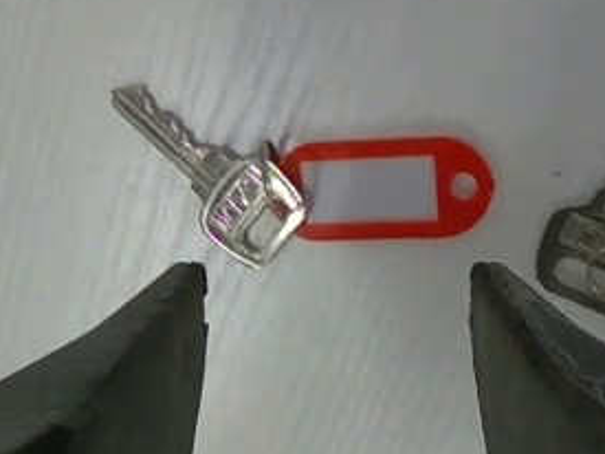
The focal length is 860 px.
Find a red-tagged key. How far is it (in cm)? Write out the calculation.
Position in the image: (377, 188)
Edge pixels: (300, 188), (493, 188)
Size in pixels = 493 - 300 = 193 px
Physical size ≈ 4.2 cm
Depth = focal length · physical size / size in pixels = 860 · 4.2 / 193 = 18.7 cm
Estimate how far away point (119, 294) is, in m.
0.21
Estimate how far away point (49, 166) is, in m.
0.21
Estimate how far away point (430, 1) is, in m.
0.18
